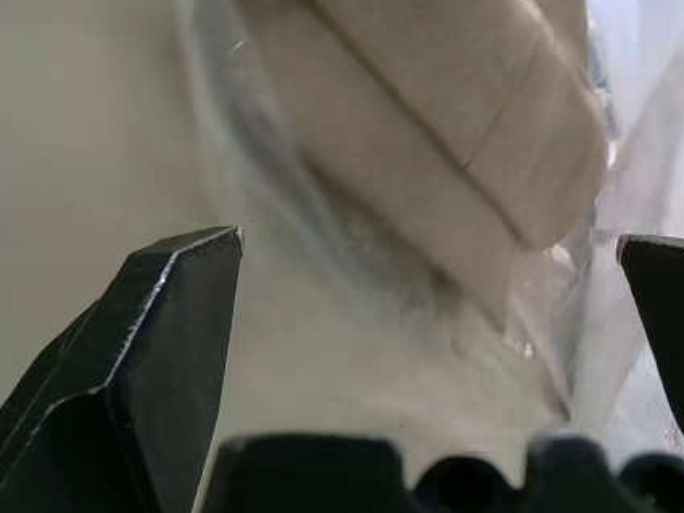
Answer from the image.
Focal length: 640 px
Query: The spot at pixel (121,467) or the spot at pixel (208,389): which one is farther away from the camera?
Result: spot at pixel (208,389)
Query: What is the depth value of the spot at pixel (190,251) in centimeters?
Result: 8.2
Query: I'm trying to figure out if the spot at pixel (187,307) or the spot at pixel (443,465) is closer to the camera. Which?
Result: spot at pixel (443,465)
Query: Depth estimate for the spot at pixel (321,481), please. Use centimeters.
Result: 5.4
